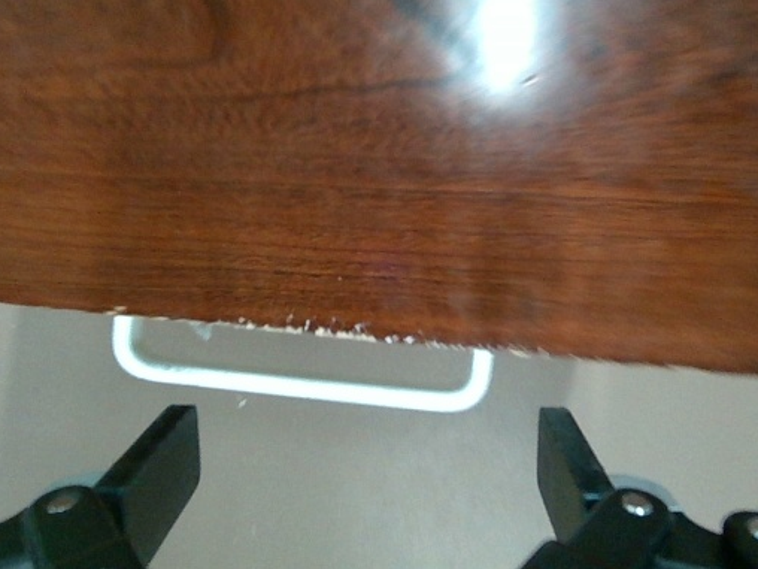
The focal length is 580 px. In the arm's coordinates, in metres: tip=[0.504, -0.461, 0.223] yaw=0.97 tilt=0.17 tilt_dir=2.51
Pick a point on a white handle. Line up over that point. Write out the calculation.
White handle: at (296, 387)
Going straight down, the gripper lands at: (373, 414)
Offset right in the image ~ -0.064 m
Offset up in the image ~ -0.033 m, ignoring height (the point only appears above the landing spot because of the viewpoint)
Image right, in the arm's axes = (cos(yaw), sin(yaw)) = (cos(0.97), sin(0.97)) = (0.565, 0.825)
Image up, in the arm's axes = (-sin(yaw), cos(yaw)) = (-0.825, 0.565)
Move = offset right * image right + offset up * image up = -0.064 * (0.565, 0.825) + (-0.033) * (-0.825, 0.565) = (-0.009, -0.071) m
Goal = tip + move = (0.504, -0.461) + (-0.009, -0.071) = (0.495, -0.532) m
Length of the move = sqrt((-0.009)**2 + (-0.071)**2) = 0.072 m
Already lined up (within 0.02 m)? 0.072 >= 0.02, so no
